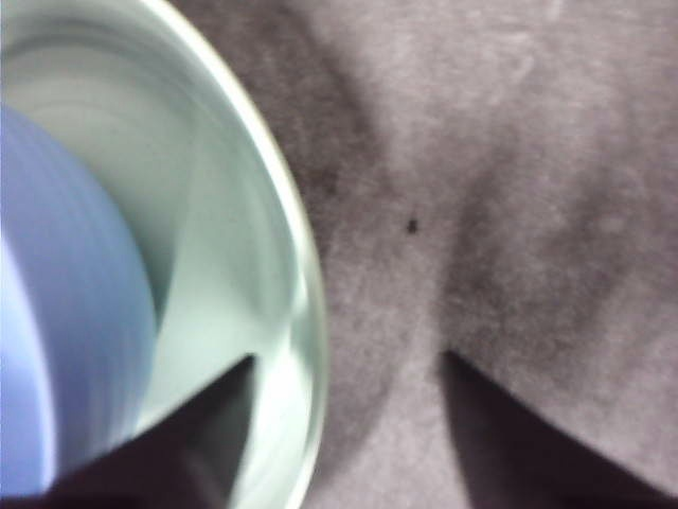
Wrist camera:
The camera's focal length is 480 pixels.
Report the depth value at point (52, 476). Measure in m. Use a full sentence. In this image, the depth of point (52, 476) is roughly 0.086 m.
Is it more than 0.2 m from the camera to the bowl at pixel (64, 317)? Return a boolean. false
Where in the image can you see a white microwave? I don't see any white microwave in this image.
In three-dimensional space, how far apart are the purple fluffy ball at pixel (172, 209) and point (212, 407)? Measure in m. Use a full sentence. I can't answer that: there isn't a purple fluffy ball in the photo.
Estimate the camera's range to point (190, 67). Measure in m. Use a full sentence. In camera coordinates, point (190, 67) has a depth of 0.133 m.
